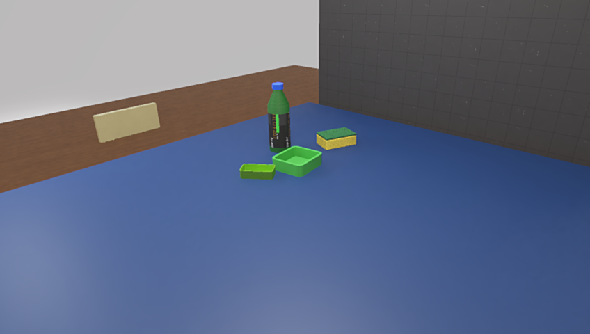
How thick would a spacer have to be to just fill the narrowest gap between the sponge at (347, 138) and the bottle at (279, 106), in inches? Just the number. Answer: 3.2
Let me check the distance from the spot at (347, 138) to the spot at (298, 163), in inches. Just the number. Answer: 7.4
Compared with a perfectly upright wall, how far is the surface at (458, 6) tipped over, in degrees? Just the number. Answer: 0
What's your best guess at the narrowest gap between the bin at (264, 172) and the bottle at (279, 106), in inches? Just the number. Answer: 4.9
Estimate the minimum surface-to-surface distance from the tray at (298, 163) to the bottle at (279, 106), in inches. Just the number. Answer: 1.5
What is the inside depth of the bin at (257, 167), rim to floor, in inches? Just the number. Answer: 0.8
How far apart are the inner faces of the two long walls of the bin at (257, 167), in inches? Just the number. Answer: 1.6
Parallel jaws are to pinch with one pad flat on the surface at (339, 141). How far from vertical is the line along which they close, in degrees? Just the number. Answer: 89
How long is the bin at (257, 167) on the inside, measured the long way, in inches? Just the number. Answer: 3.1
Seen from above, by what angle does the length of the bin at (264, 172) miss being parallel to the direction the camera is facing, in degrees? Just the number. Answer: 82
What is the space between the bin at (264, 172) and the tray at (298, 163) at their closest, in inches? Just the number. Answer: 0.4
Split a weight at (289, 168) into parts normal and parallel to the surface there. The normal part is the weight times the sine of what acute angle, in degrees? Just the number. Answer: 1
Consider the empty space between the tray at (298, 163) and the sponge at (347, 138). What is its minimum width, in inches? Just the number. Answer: 3.2
